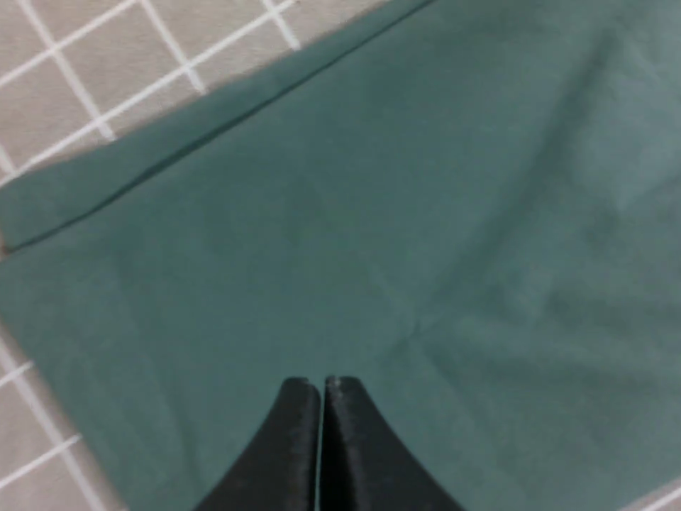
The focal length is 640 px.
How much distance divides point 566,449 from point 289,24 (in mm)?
227

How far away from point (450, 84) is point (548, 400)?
145 mm

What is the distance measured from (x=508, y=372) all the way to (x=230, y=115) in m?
0.169

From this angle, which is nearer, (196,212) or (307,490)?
(307,490)

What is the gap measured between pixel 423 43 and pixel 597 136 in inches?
3.42

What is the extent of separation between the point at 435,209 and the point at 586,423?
0.114 meters

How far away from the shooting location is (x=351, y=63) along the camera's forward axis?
29.1 centimetres

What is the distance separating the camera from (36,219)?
0.285 meters

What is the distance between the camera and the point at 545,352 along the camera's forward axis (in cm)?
28.8

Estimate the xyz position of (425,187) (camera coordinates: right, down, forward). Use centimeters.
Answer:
(3.8, -3.1, 28.8)

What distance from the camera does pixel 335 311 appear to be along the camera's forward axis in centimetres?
28.7

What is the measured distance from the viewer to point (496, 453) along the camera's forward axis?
0.285 m

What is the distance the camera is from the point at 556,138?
28.9 centimetres

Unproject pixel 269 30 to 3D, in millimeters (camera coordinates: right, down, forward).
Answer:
(-33, -104, 297)

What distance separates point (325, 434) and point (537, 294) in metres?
0.207

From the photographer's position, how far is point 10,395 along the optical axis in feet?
0.939

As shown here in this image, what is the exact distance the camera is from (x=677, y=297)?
0.948 ft

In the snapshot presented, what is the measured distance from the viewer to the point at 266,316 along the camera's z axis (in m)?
0.285

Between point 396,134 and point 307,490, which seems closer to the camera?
point 307,490

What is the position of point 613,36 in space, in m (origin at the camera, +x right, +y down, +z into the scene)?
(0.117, -0.094, 0.286)

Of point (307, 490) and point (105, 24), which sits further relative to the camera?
point (105, 24)
